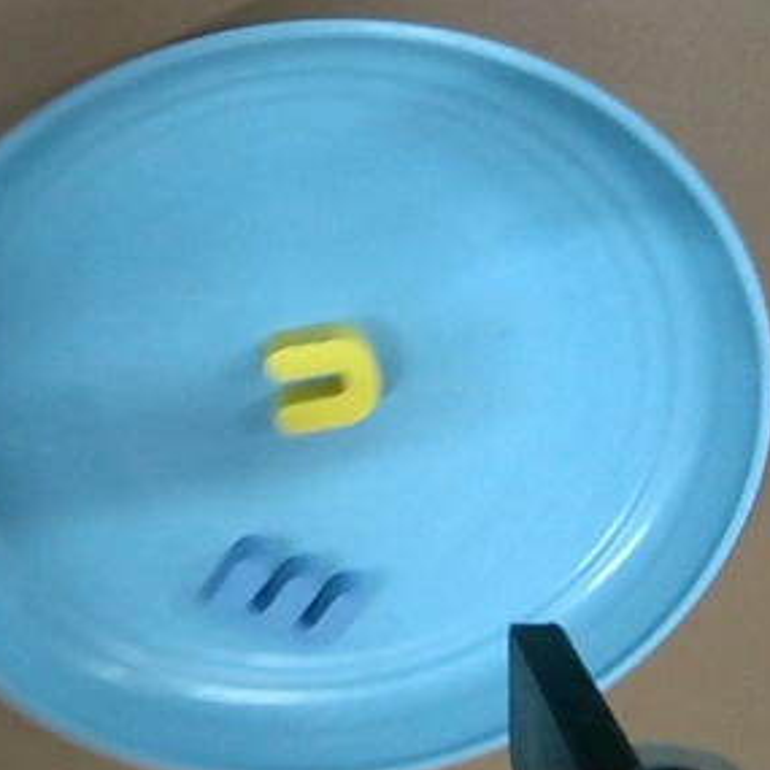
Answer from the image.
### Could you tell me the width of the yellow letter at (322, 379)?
Somewhere near 2.4 cm.

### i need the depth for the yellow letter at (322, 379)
24.1 cm.

